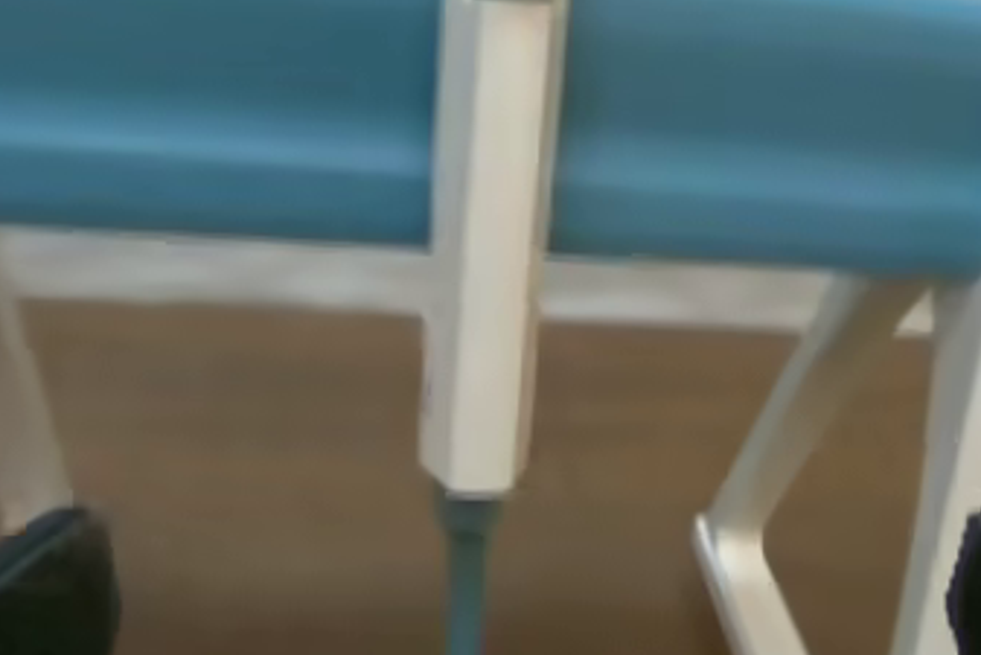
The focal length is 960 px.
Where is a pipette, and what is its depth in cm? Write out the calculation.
Position in the image: (493, 196)
Opposite edges: (432, 239), (542, 247)
Apparent span = √((542 - 432)² + (247 - 239)²) = 110 px
Actual span ≈ 2.6 cm
Distance from the camera = focal length × actual span / apparent span = 960 × 2.6 / 110 = 22.7 cm
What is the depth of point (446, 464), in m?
0.210
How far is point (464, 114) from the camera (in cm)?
21.2
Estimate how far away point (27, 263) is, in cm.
51.7
